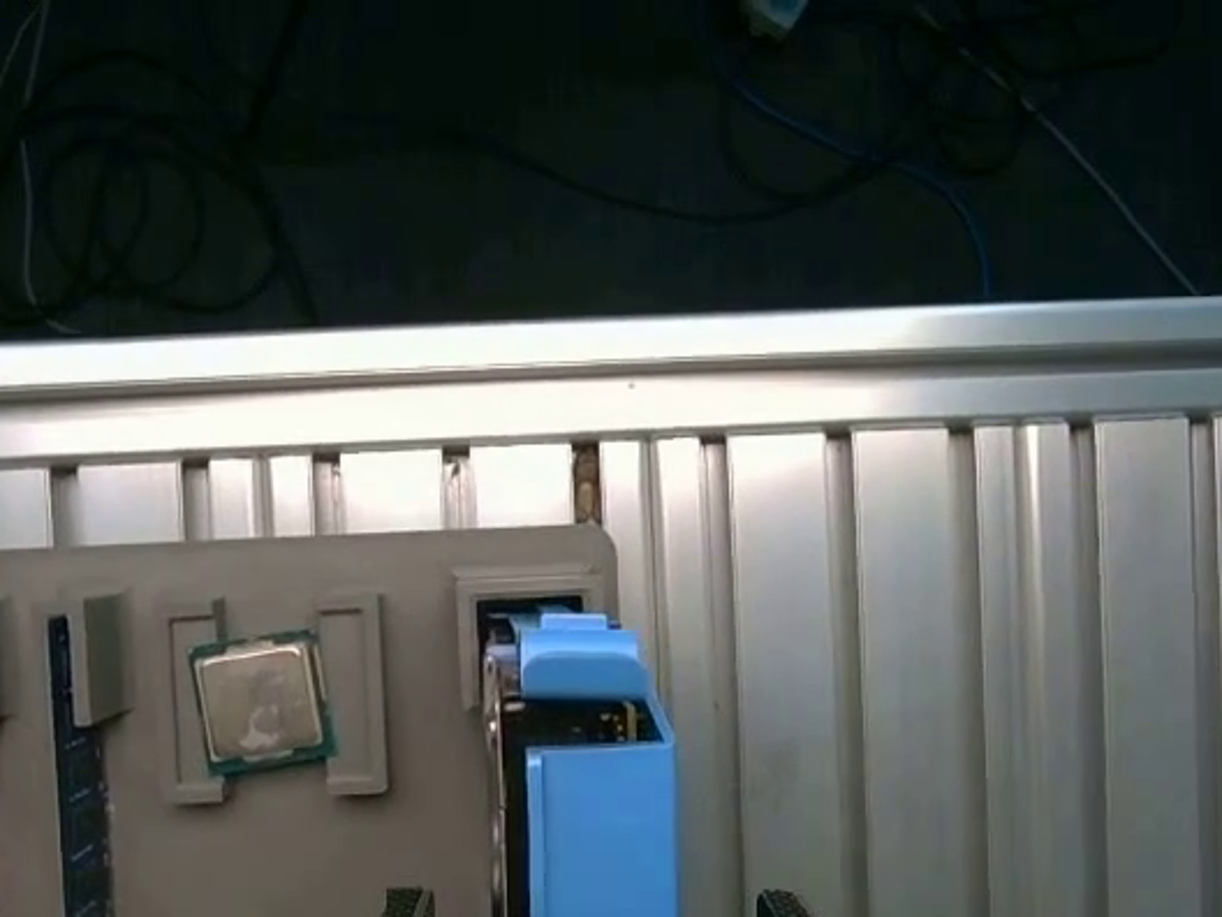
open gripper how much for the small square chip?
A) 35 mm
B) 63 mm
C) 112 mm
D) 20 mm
A)
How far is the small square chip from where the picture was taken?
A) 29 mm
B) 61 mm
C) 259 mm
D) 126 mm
C)
